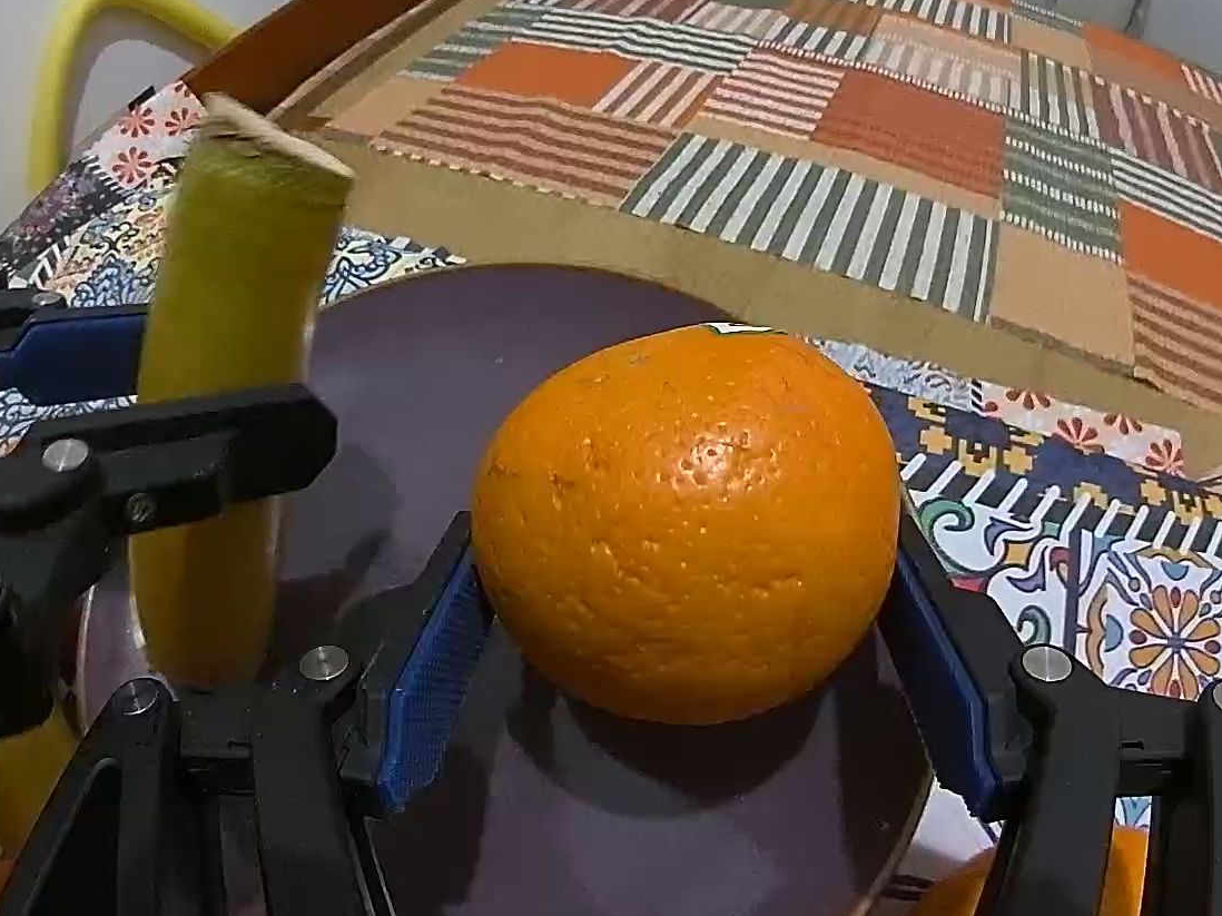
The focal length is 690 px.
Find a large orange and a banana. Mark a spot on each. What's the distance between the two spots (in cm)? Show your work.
Large orange: pixel (688, 522), depth ≈ 8.1 cm
Banana: pixel (237, 333), depth ≈ 9.3 cm
Difference in the image plane ≈ 7.5 cm
Depth difference = 9.3 − 8.1 = 1.2 cm
Distance = √(difference in the image plane² + depth difference²) = √(7.5² + 1.2²) = 7.6 cm
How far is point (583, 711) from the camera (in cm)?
12.4
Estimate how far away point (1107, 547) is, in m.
0.153
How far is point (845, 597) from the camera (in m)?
0.083
